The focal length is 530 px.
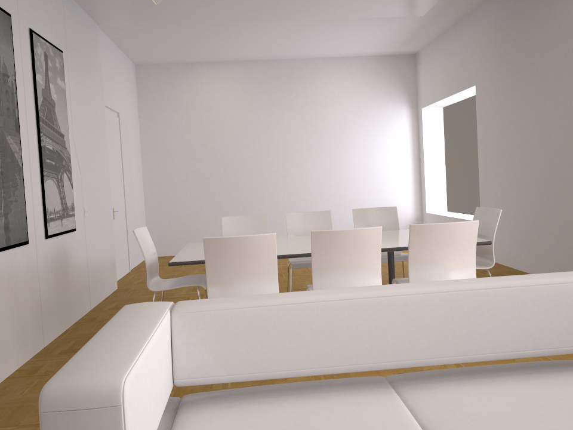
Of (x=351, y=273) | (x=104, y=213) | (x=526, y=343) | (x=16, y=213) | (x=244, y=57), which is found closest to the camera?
(x=526, y=343)

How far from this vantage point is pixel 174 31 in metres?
7.60

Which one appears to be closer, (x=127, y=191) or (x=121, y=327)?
(x=121, y=327)

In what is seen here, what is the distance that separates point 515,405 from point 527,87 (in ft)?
17.4

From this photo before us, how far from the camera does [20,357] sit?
3.96m

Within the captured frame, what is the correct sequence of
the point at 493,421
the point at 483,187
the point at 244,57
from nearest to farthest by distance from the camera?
the point at 493,421 < the point at 483,187 < the point at 244,57

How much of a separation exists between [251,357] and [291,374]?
5.8 inches

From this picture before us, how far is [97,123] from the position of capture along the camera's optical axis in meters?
6.33

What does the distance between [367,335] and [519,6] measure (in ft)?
18.7

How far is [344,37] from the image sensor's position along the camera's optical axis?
331 inches

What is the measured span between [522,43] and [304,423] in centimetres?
584

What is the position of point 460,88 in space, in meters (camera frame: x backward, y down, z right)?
(-7.92, -1.91, 2.62)

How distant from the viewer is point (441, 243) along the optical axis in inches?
139

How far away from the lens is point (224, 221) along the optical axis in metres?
5.43

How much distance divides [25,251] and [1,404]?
126 cm

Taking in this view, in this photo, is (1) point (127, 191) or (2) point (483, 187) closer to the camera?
(2) point (483, 187)

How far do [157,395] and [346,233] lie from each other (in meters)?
2.12

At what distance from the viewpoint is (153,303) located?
189 cm

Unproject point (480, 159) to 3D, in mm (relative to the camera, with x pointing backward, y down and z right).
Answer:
(-7413, -787, 2728)

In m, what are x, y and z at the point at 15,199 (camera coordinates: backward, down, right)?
(-3.97, -0.11, -2.02)

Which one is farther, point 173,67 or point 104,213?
point 173,67

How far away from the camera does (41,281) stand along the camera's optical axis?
174 inches

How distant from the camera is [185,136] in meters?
9.67
